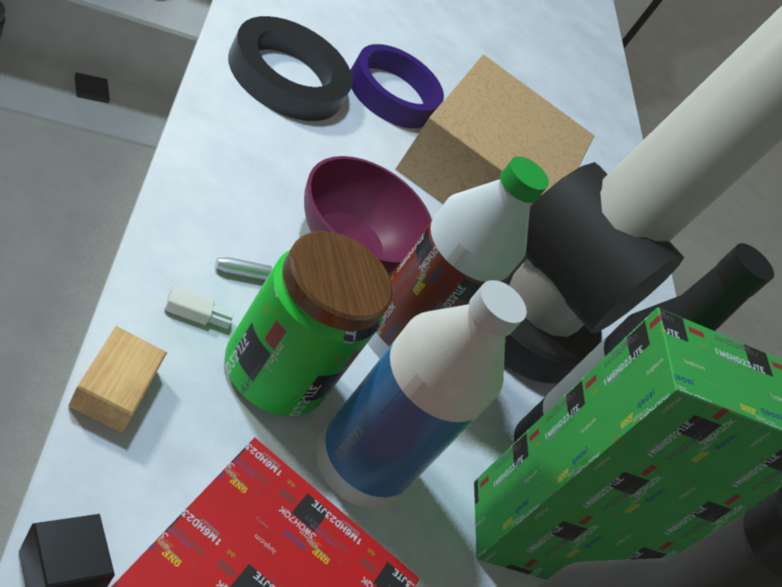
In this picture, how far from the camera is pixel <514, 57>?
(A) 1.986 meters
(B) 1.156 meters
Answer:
B
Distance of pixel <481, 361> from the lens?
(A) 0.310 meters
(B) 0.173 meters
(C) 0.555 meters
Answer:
C
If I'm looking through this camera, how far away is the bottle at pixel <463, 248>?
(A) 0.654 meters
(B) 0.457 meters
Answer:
A
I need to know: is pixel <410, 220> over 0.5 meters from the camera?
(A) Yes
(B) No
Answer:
A
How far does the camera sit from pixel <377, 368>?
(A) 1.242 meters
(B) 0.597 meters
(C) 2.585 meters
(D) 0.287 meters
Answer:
B
